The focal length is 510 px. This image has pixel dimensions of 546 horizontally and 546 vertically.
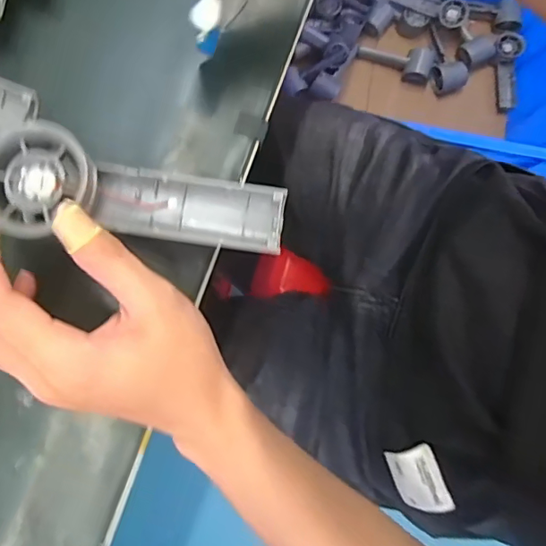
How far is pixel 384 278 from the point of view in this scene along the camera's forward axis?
0.463m

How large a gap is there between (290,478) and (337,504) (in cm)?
4.6

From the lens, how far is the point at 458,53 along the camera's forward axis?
3.451 feet

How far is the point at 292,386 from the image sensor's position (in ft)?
1.583

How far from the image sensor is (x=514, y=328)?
15.98 inches

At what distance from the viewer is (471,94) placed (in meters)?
1.076

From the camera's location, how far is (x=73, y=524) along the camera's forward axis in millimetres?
291

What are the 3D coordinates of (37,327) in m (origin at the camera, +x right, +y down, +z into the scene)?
(-0.100, 0.022, 0.210)

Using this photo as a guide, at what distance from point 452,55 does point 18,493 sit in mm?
1088

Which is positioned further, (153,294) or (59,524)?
(59,524)

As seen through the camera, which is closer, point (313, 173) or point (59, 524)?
point (59, 524)

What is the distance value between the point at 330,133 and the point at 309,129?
0.021 m

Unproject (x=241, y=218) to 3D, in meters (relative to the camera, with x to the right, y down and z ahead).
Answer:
(-0.019, -0.032, 0.285)

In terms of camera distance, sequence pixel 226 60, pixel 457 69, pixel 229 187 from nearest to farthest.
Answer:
pixel 229 187 → pixel 226 60 → pixel 457 69

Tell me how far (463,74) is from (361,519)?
0.963 m

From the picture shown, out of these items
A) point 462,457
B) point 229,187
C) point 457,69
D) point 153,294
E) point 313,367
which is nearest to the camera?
point 153,294

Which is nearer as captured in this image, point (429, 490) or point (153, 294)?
point (153, 294)

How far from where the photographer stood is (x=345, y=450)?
48.6 centimetres

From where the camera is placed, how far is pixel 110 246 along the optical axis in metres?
0.228

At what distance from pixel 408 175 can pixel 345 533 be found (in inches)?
11.93

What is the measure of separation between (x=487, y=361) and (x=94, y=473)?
28.6 cm

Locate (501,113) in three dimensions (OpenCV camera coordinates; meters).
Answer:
(0.460, -0.331, 1.057)

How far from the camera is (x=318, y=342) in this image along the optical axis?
1.596ft
